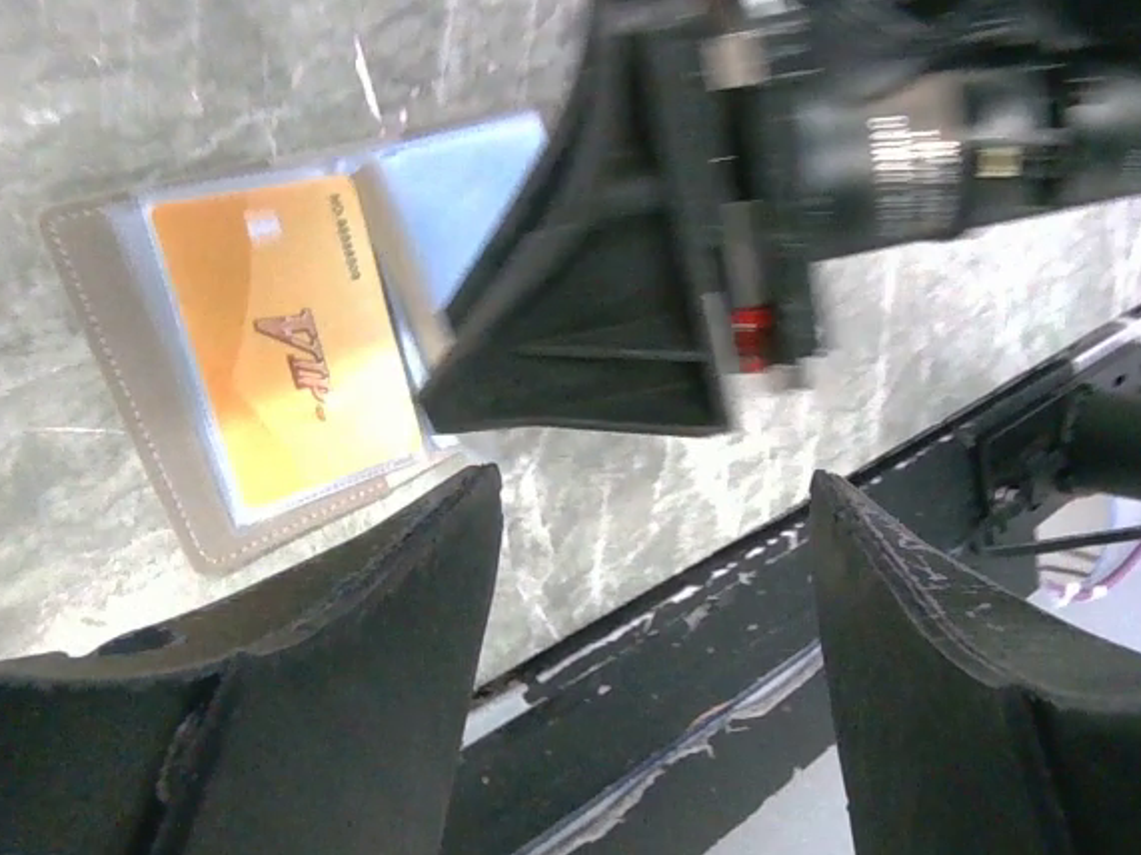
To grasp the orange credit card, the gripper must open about 5.3 cm.
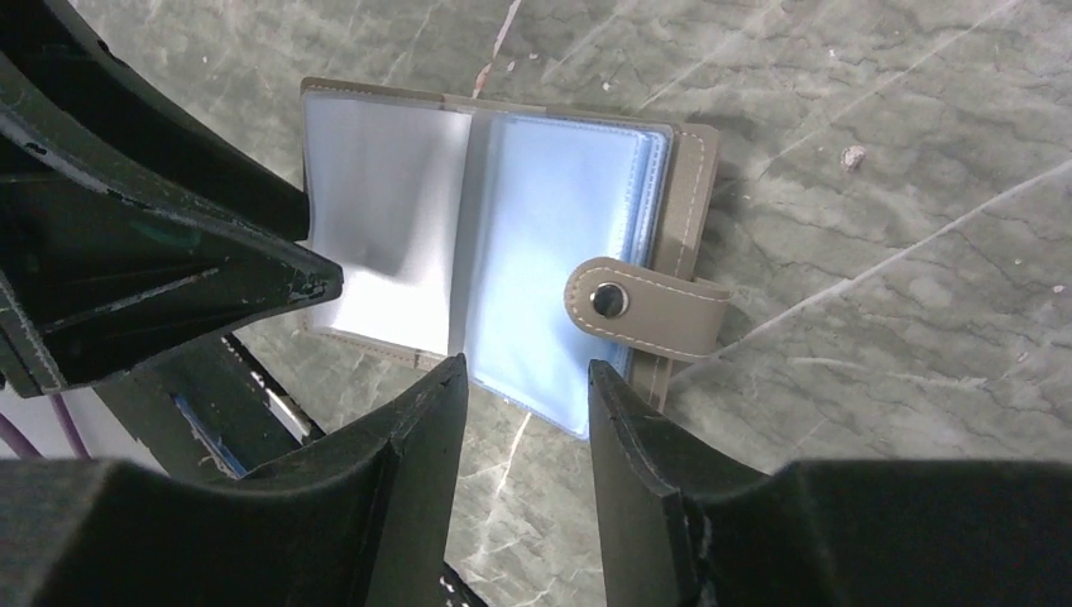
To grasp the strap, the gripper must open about 2.0 cm.
